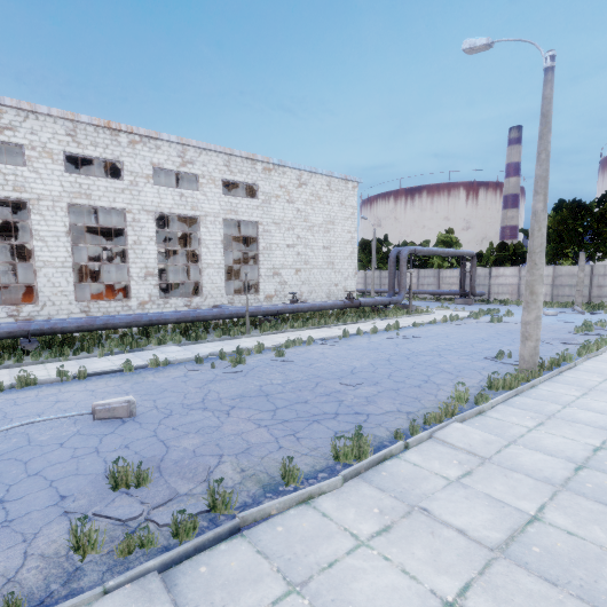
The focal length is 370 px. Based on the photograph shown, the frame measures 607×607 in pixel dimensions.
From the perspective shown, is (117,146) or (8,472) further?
(117,146)

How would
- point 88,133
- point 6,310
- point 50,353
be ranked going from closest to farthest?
1. point 50,353
2. point 6,310
3. point 88,133

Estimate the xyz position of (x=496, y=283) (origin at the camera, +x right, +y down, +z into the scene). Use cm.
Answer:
(2071, -203, 4135)

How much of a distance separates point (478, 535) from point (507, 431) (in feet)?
11.7

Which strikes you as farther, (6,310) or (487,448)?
(6,310)

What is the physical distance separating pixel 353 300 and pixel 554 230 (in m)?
29.1

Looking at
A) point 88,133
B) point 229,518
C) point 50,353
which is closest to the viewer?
point 229,518

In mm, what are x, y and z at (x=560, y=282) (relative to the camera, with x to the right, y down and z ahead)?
(24408, -1891, 36949)

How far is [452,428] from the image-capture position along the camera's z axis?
7.07 meters

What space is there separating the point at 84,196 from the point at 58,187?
1.17 meters

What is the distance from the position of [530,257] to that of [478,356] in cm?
425

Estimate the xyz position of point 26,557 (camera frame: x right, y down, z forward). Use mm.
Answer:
(-3017, 2767, 3653)

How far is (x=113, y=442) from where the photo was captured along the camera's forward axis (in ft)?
21.1

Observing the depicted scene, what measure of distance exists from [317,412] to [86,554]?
5.11 m

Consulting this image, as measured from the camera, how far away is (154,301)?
2147 centimetres

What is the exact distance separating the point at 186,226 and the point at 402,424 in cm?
3479

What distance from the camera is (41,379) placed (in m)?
10.0

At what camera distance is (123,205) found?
20170mm

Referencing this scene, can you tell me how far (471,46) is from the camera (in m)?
12.2

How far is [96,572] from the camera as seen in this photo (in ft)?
11.5

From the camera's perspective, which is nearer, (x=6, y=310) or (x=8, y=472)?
(x=8, y=472)

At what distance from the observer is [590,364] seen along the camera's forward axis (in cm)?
1265

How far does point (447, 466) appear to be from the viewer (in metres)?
5.80
